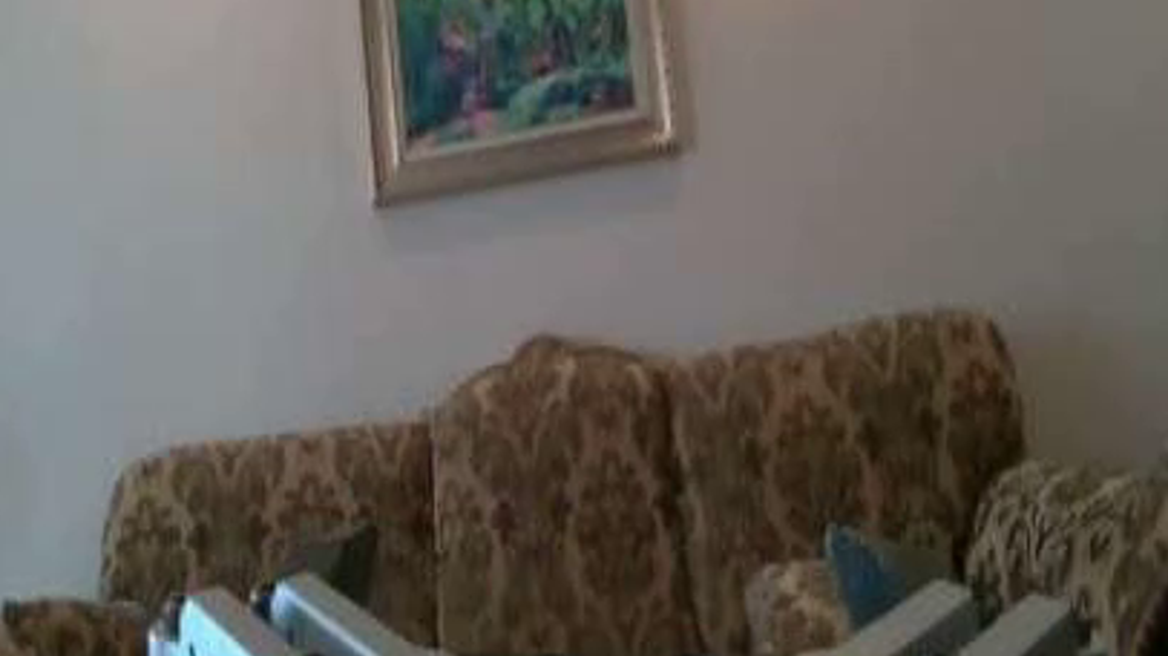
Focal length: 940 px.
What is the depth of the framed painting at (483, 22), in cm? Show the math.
Physical size ≈ 77.0 cm
Edge pixels: (365, 36), (662, 2)
Apparent size = sqrt((662 - 365)^2 + (36 - 2)^2) = 299 px
Depth = focal length * physical size / apparent size = 940 * 77.0 / 299 = 242.1 cm
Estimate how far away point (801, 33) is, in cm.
237.8
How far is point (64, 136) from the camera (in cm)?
244.4
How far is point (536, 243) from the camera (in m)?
2.36
